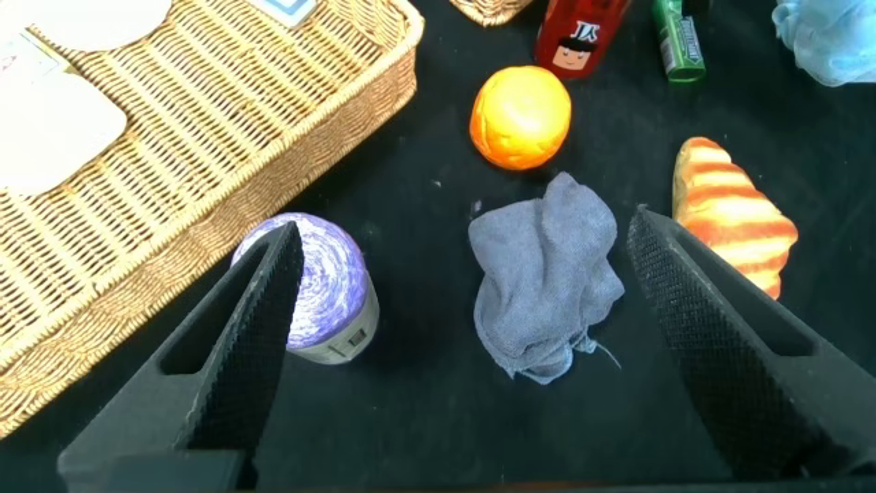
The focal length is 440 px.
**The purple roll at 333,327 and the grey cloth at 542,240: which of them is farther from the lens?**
It would be the grey cloth.

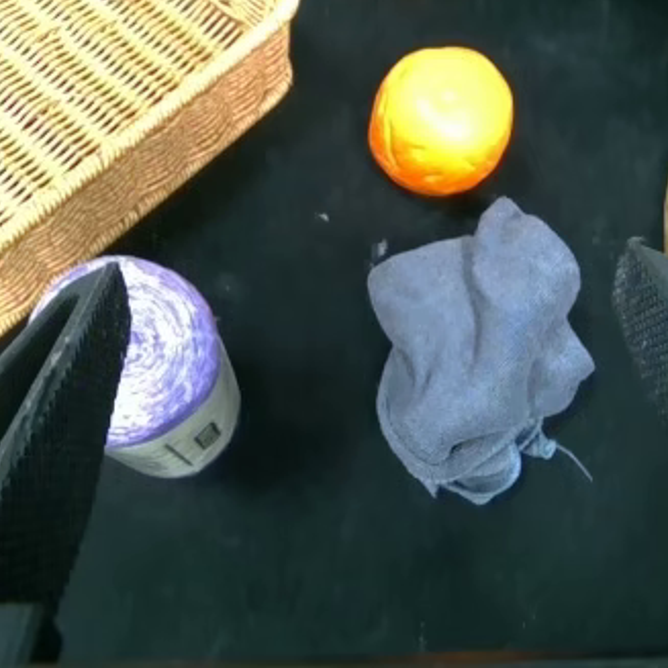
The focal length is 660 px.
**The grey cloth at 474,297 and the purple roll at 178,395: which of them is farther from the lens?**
It would be the grey cloth.

